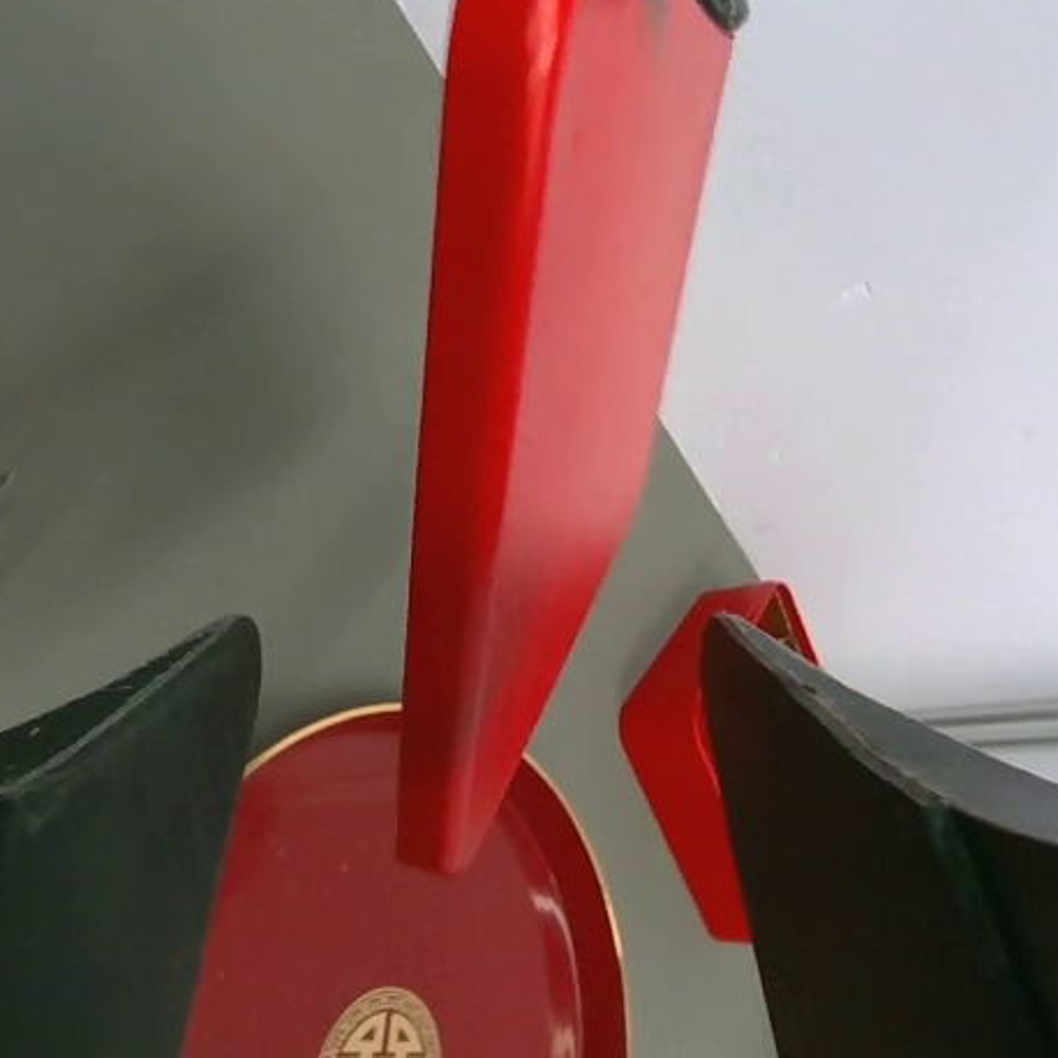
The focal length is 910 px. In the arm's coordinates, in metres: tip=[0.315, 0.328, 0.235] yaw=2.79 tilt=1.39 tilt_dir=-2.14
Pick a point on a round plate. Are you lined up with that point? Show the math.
Round plate: at (345, 952)
Where the gripper would land, going straight down: (468, 636)
Gap right in the image ≈ 0.162 m, after correcting for the viewing angle (in raw pixels, the point is left of the landing spot)
Gap up in the image ≈ -0.059 m
Image right, in the arm's axes = (cos(yaw), sin(yaw)) = (cos(2.79), sin(2.79)) = (-0.939, 0.344)
Image up, in the arm's axes = (-sin(yaw), cos(yaw)) = (-0.344, -0.939)
Move = gap right × image right + gap up × image up = 0.162 × (-0.939, 0.344) + (-0.059) × (-0.344, -0.939) = (-0.132, 0.111) m
Target = tip + move = (0.315, 0.328) + (-0.132, 0.111) = (0.183, 0.439) m
Distance to move = √((-0.132)² + 0.111²) = 0.172 m
Lined up (within 0.02 m)? 0.172 ≥ 0.02, so no
